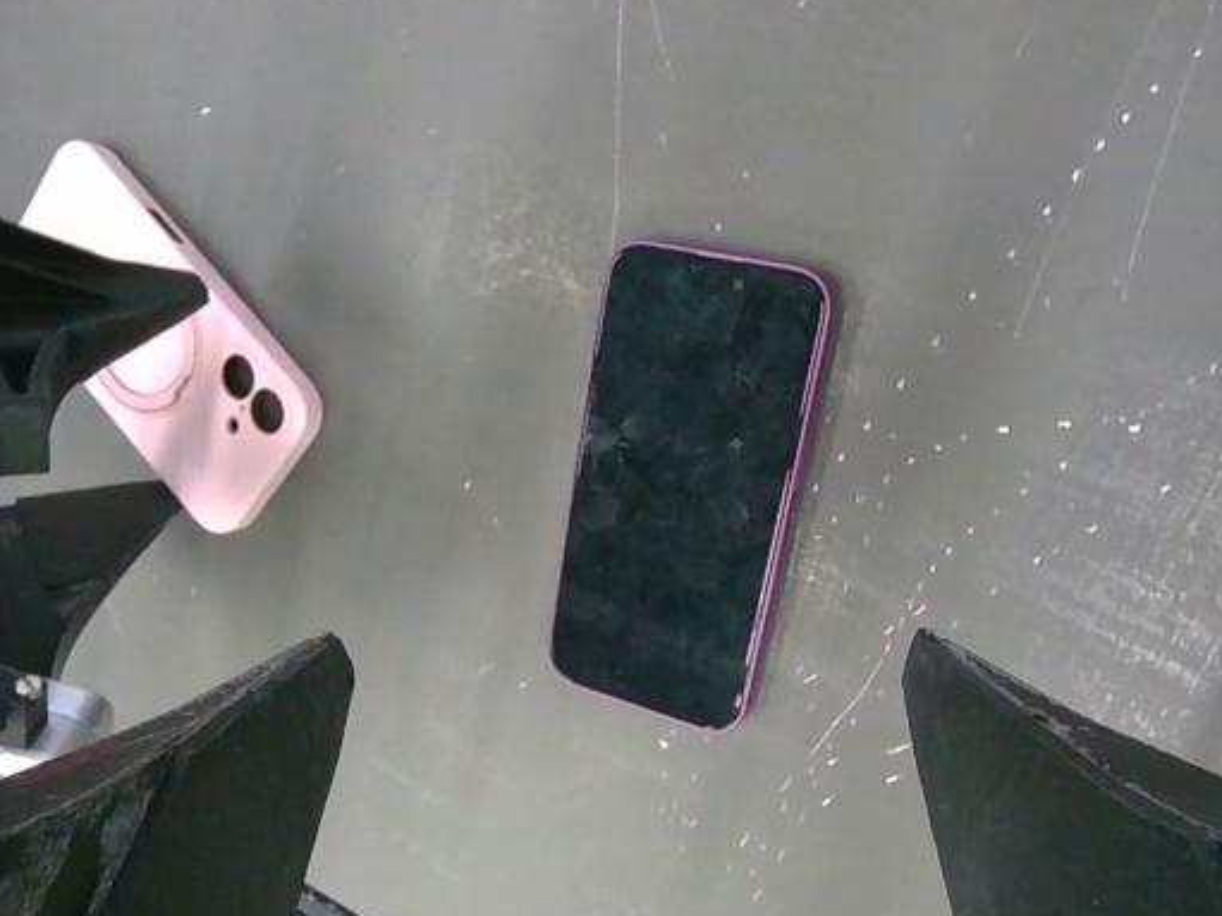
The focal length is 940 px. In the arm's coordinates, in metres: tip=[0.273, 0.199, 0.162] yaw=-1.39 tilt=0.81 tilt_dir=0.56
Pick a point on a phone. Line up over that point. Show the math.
Phone: pixel (711, 340)
Going straight down, the gripper lands at: (809, 533)
Offset right in the image ≈ -0.029 m
Offset up in the image ≈ 0.057 m
Image right, in the arm's axes = (cos(yaw), sin(yaw)) = (cos(-1.39), sin(-1.39)) = (0.180, -0.984)
Image up, in the arm's axes = (-sin(yaw), cos(yaw)) = (0.984, 0.180)
Move = offset right × image right + offset up × image up = -0.029 × (0.180, -0.984) + 0.057 × (0.984, 0.180) = (0.051, 0.039) m
Goal = tip + move = (0.273, 0.199) + (0.051, 0.039) = (0.324, 0.238) m
Distance to move = √(0.051² + 0.039²) = 0.064 m
Lined up before the move (within 0.02 m)? 0.064 ≥ 0.02, so no
